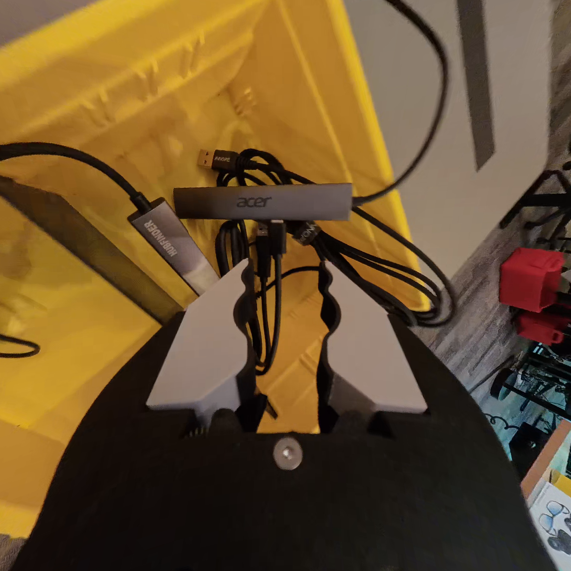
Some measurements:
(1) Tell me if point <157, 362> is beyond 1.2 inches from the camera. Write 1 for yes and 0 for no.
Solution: 1
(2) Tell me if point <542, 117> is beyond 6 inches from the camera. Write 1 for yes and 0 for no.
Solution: 1
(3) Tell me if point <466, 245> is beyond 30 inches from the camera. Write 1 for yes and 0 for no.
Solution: 0
